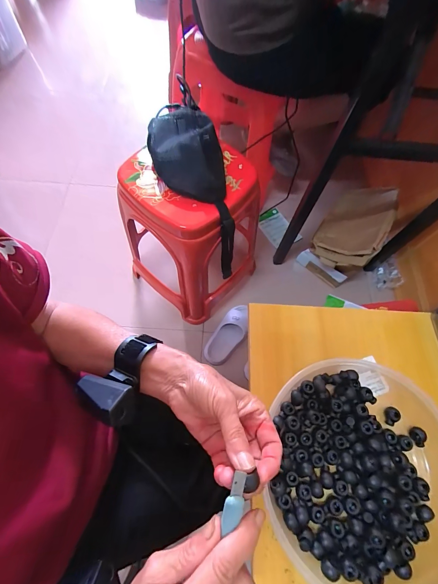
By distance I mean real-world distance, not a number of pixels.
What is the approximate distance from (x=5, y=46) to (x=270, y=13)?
1225mm

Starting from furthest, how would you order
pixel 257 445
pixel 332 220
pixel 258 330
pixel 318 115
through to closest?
pixel 332 220
pixel 318 115
pixel 258 330
pixel 257 445

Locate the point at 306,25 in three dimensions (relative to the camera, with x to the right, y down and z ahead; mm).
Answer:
(198, -601, 602)

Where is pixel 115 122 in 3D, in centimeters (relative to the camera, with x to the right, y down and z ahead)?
(-48.6, -79.1, 124.6)

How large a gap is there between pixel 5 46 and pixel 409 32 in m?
1.518

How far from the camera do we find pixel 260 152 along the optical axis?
0.899 meters

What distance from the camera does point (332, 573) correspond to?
26.0cm

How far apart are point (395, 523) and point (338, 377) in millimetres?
151

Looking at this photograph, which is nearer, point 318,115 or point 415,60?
point 415,60

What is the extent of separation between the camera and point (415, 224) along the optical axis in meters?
0.785

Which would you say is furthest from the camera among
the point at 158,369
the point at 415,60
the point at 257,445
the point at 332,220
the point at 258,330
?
the point at 332,220

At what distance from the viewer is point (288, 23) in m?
0.583

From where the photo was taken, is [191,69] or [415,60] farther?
[191,69]

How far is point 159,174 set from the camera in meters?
0.557

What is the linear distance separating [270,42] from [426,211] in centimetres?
59.1

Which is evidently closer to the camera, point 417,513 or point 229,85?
point 417,513

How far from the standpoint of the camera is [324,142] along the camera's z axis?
2.992 ft

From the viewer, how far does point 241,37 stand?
58.8 centimetres

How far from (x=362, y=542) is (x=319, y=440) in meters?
0.100

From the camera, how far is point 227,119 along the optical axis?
126.6 centimetres

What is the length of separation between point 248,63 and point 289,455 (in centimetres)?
83.9

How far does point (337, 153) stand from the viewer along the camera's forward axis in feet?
1.856

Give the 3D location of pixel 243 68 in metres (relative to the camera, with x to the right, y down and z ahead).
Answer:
(0.064, -0.578, 0.691)
